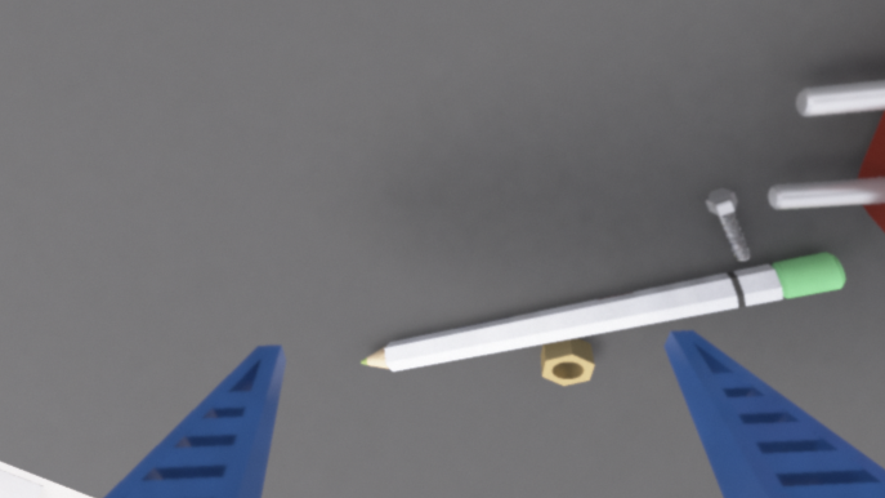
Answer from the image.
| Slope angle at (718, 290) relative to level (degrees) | 60 degrees |
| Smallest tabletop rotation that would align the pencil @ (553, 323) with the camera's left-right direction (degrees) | 24 degrees |
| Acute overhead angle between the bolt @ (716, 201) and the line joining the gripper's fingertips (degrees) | 57 degrees |
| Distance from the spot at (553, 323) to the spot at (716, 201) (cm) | 5 centimeters |
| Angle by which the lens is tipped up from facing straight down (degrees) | 45 degrees |
